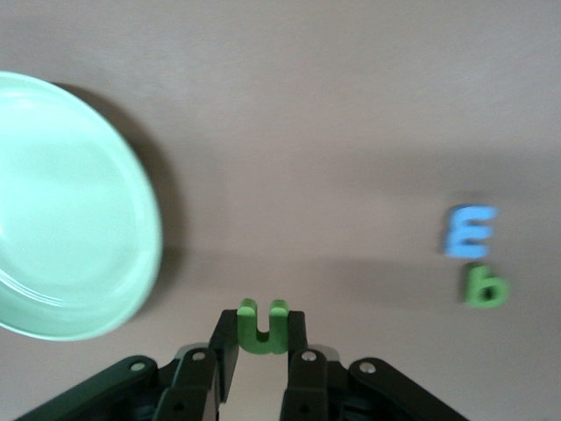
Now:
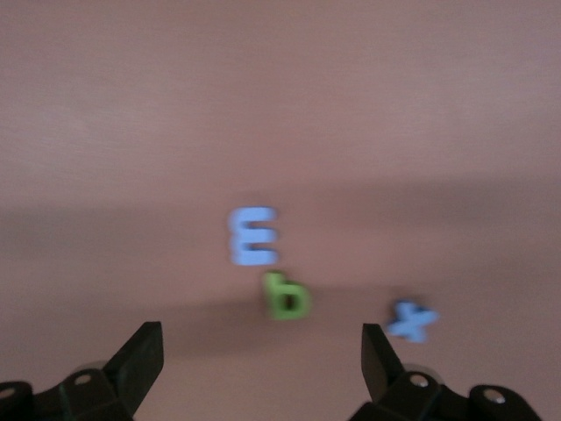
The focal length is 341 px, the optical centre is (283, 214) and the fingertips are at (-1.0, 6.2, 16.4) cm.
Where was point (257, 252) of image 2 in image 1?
[471, 246]
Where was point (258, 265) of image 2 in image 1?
[469, 258]
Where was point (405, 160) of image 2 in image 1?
out of view
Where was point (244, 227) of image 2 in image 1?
[465, 224]
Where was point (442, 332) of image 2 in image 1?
out of view
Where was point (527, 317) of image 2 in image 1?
out of view
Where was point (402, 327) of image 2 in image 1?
out of view
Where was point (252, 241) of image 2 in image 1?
[469, 237]
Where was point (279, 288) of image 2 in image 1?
[482, 281]
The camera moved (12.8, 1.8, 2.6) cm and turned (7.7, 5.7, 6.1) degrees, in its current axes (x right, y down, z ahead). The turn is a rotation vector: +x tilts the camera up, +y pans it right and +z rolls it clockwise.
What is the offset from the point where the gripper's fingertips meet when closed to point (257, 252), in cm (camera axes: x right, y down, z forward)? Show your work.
Same point in image 1: (471, 246)
Lens distortion: small
With the camera's turn undone = (471, 246) rotated by (-7.7, -5.7, -6.1) degrees = (436, 272)
Disparity in x = 436 − 257 = 179 px
Pixels from centre = 436 − 283 = 153 px
Depth = (focal length × move right − pixels from centre × move ahead) / disparity = (341 × 12.8 − 153 × 2.6) / 179 = (4364.8 − 397.8) / 179 = 3967 / 179 = 22.2 cm
Right of the camera = (x − centre x) × depth / focal length = (257 − 283) × 22.2 / 341 = -1.7 cm
Down from the camera = (y − centre y) × depth / focal length = (252 − 214) × 22.2 / 341 = 2.5 cm
From the fingertips = (right, down, depth) − fingertips = (-1.7, 2.5, 22.2) − (-1.0, 6.2, 16.4) = (-0.7, -3.7, 5.8) cm
If I closed now, would that point be between the fingertips? no
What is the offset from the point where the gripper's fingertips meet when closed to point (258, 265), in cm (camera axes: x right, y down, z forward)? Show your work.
Same point in image 1: (469, 258)
Lens distortion: small
With the camera's turn undone = (469, 258) rotated by (-7.7, -5.7, -6.1) degrees = (437, 284)
Disparity in x = 437 − 258 = 179 px
Pixels from centre = 437 − 283 = 154 px
Depth = (focal length × move right − pixels from centre × move ahead) / disparity = (341 × 12.8 − 154 × 2.6) / 179 = (4364.8 − 400.4) / 179 = 3964.4 / 179 = 22.1 cm
Right of the camera = (x − centre x) × depth / focal length = (258 − 283) × 22.1 / 341 = -1.6 cm
Down from the camera = (y − centre y) × depth / focal length = (265 − 214) × 22.1 / 341 = 3.3 cm
From the fingertips = (right, down, depth) − fingertips = (-1.6, 3.3, 22.1) − (-1.0, 6.2, 16.4) = (-0.6, -2.9, 5.7) cm
If I closed now, would that point be between the fingertips? no
